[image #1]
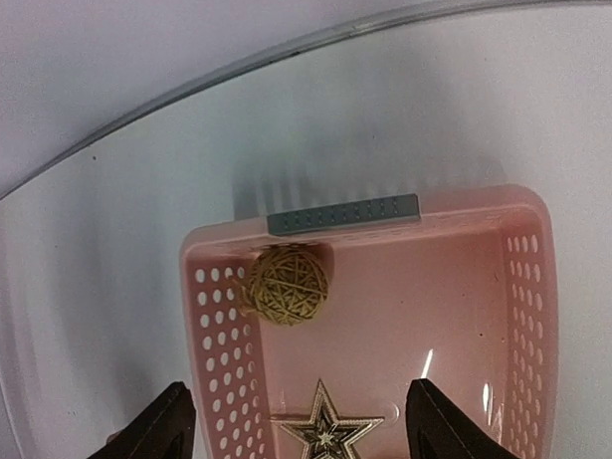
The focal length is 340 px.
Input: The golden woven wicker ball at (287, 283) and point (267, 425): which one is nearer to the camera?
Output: The golden woven wicker ball at (287, 283)
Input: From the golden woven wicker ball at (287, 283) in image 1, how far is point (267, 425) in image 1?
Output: 142 millimetres
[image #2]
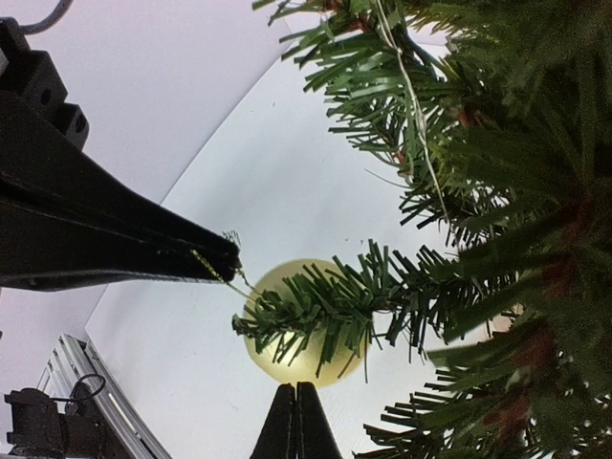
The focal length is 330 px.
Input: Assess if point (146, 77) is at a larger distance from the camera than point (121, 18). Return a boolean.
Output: True
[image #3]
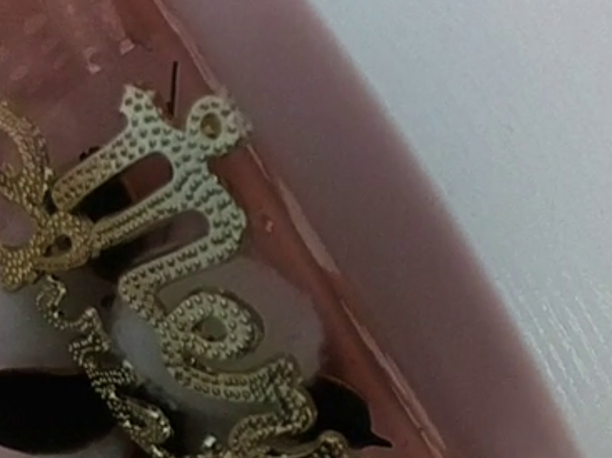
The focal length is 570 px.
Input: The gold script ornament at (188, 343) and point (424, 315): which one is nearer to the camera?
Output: The gold script ornament at (188, 343)
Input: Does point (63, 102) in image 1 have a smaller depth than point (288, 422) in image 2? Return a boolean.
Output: False
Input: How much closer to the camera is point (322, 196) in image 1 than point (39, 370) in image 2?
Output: 162 millimetres
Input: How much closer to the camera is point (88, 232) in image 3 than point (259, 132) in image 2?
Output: 434 millimetres
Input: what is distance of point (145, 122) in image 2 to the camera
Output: 459 millimetres
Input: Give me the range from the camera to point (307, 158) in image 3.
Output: 110 millimetres
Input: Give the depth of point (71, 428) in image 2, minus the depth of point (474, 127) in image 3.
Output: 186 millimetres
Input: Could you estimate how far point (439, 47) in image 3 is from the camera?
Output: 110 millimetres
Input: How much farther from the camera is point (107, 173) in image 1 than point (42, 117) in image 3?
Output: 242 millimetres
